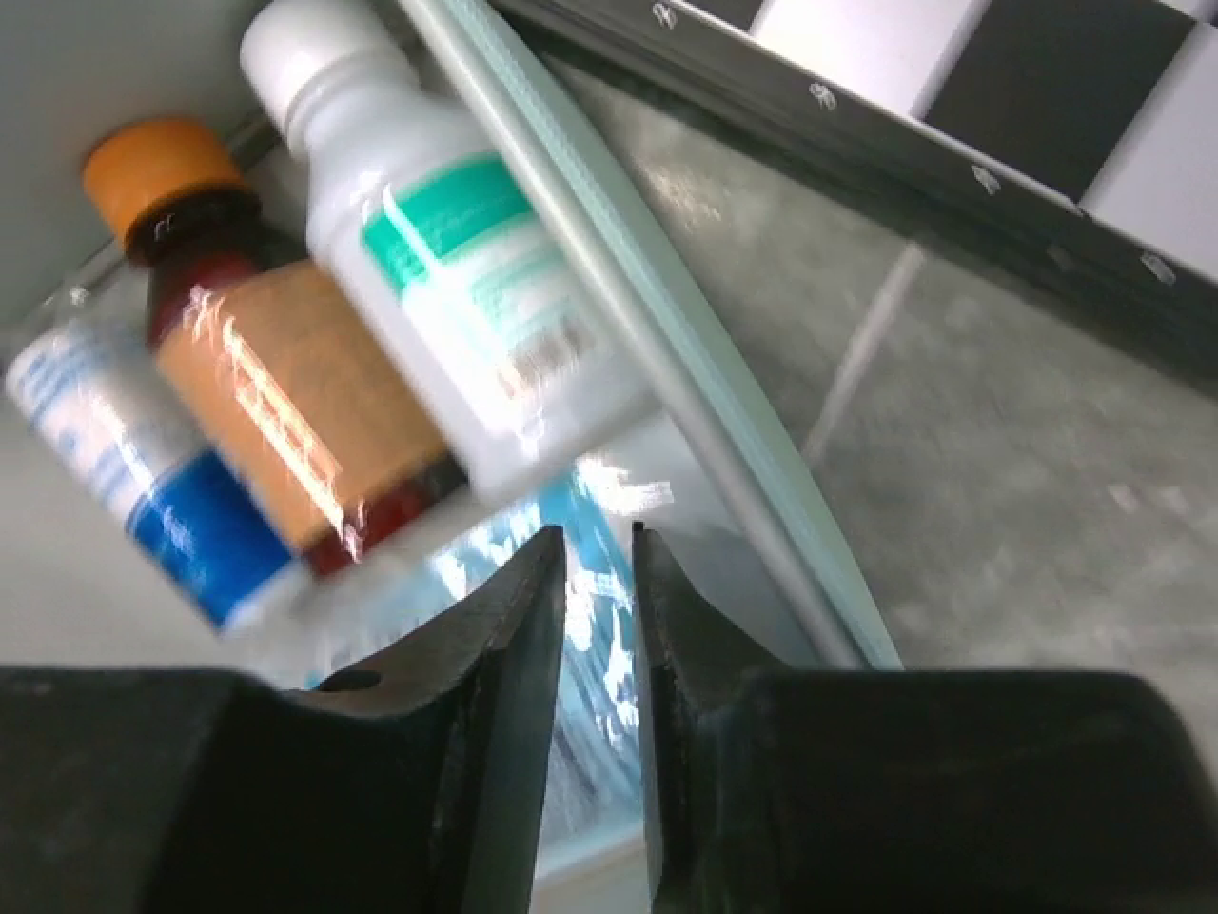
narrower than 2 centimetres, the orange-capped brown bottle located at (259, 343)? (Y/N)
N
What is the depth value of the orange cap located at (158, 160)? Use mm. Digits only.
149
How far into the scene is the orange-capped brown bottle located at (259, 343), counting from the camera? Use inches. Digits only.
5.7
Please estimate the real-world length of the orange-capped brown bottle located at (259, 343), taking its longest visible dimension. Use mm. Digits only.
98
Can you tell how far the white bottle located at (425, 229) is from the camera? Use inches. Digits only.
5.2
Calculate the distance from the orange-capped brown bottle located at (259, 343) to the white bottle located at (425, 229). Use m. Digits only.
0.042
